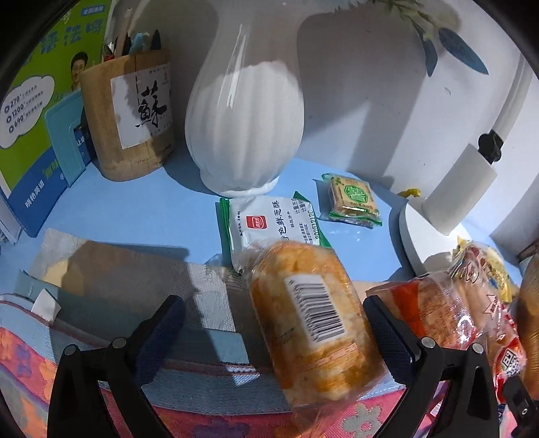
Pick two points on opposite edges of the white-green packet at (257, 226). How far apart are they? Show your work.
Physical span ≈ 6.2 cm
Opposite edges: (226, 235), (314, 212)
Span in pixels = √((314 − 226)² + (235 − 212)²) = 91 px
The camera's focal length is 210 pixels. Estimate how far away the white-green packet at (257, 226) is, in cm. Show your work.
Depth = focal length × physical span / span in pixels = 210 × 6.2 / 91 = 14.3 cm
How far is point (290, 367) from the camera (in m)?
0.072
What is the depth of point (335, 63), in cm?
13.6
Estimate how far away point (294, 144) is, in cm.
14.2
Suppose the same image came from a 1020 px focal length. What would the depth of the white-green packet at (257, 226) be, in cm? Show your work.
Depth = focal length × physical span / span in pixels = 1020 × 6.2 / 91 = 69.5 cm
